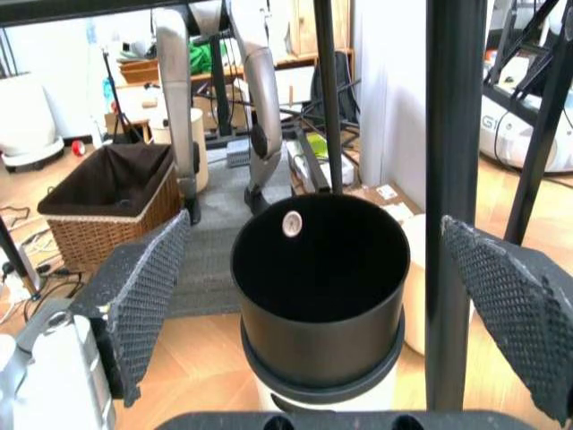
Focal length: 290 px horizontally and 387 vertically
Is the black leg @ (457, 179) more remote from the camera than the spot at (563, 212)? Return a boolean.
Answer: False
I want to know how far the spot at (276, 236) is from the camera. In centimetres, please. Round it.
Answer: Approximately 47 centimetres.
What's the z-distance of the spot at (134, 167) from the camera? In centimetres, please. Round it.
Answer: Approximately 128 centimetres.
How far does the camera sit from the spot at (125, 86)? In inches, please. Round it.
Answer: Approximately 83 inches.
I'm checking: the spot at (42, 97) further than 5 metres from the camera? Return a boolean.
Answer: False
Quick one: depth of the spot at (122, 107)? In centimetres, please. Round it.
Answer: Approximately 216 centimetres.
